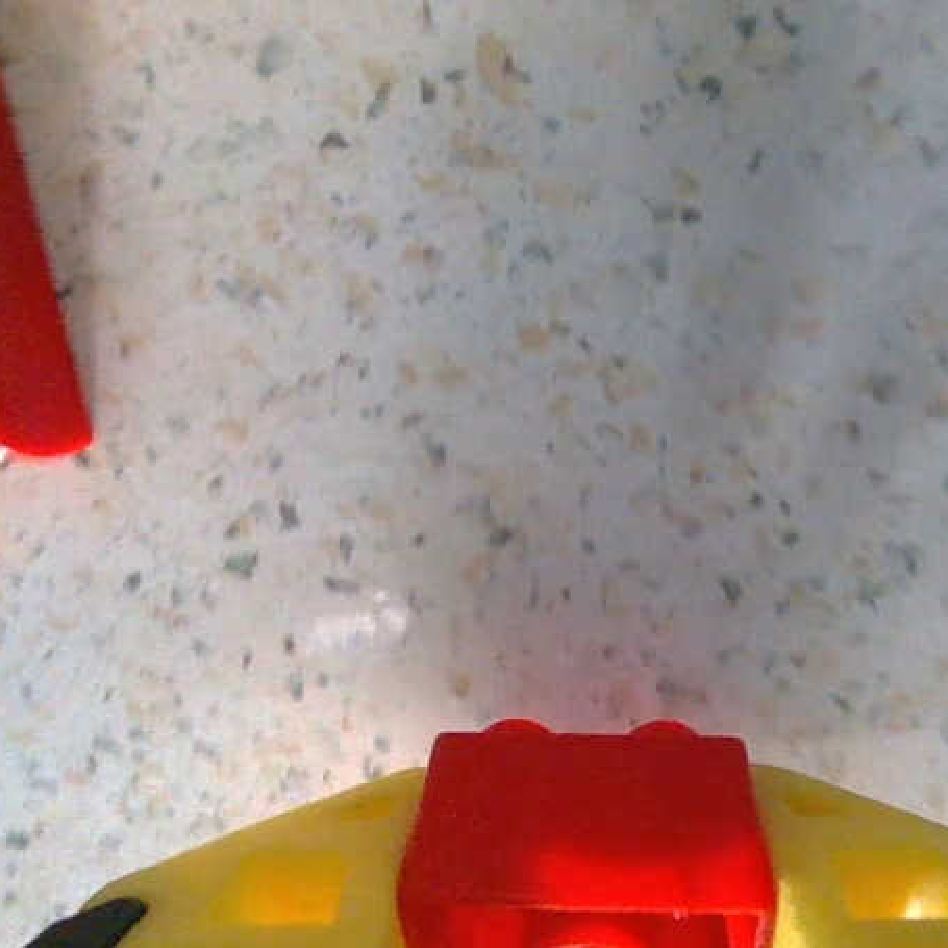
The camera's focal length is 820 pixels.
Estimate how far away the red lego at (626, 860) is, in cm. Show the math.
Physical size ≈ 3.1 cm
Edge pixels: (403, 860), (767, 860)
Size in the image = 767 - 403 = 364 px
Depth = focal length · physical size / size in the image = 820 · 3.1 / 364 = 7.0 cm
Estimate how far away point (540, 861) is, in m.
0.07
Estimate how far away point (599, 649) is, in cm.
9.7
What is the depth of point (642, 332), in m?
0.08
